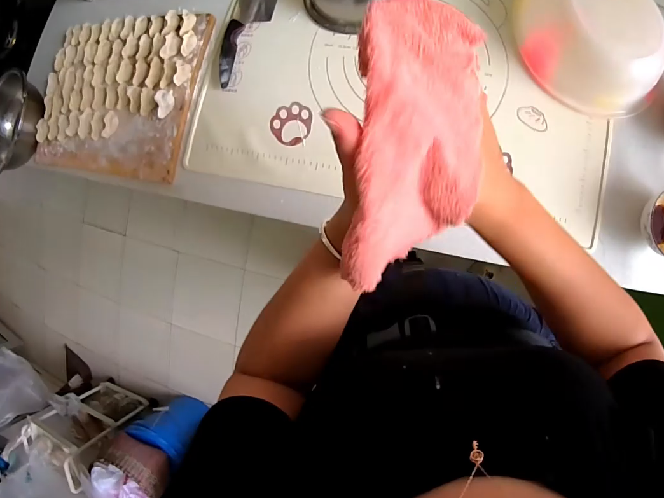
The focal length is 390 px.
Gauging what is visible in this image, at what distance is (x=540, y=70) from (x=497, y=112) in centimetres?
10.5

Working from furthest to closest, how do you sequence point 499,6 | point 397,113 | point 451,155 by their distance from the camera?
point 499,6, point 451,155, point 397,113

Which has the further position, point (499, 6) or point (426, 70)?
point (499, 6)

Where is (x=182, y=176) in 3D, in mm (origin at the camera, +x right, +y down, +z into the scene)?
(-263, -121, 639)

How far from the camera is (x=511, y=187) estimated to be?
0.860ft

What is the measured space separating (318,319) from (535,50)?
1.716 feet

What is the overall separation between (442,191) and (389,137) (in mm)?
58

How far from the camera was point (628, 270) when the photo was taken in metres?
0.499

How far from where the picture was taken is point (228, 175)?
2.028ft

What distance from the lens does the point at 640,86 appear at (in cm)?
43.3

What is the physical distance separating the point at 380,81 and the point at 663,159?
2.033ft

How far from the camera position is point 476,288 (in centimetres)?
43.1

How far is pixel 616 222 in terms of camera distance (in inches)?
20.18

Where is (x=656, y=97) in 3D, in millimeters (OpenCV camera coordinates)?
(555, -265, 466)

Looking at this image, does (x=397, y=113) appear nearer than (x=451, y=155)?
Yes

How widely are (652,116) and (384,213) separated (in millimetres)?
610

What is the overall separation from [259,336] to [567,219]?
490 mm

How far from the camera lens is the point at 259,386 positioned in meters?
0.313

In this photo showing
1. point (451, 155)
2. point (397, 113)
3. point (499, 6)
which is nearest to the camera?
point (397, 113)

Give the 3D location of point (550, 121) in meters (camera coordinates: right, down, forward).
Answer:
(0.339, -0.203, 0.524)

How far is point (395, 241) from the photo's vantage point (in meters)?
0.254

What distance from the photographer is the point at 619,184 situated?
505 millimetres
